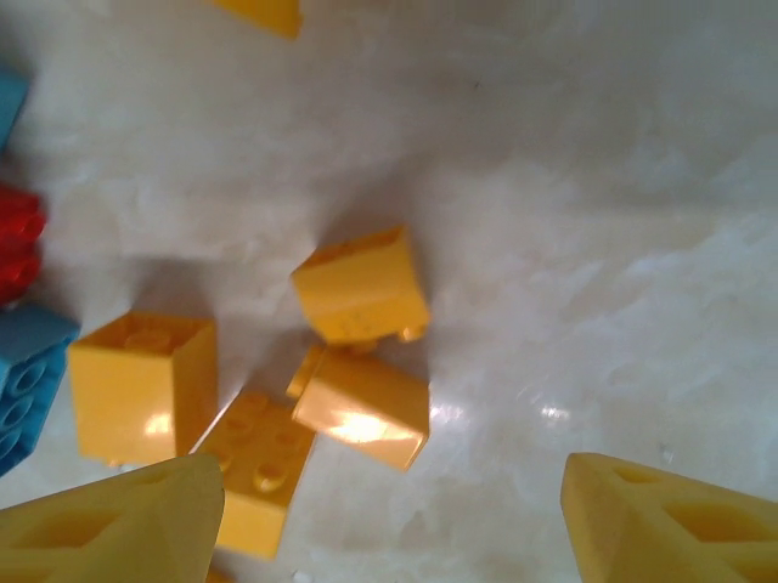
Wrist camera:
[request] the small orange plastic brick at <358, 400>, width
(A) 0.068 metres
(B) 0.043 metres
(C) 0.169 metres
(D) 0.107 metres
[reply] (B) 0.043 metres
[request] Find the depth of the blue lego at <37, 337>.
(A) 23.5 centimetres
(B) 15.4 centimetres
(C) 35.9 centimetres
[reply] (B) 15.4 centimetres
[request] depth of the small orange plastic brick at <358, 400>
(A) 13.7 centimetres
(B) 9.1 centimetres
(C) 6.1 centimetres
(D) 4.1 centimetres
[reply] (A) 13.7 centimetres
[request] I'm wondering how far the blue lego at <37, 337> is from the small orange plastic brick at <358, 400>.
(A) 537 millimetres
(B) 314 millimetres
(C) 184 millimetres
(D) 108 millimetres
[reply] (D) 108 millimetres
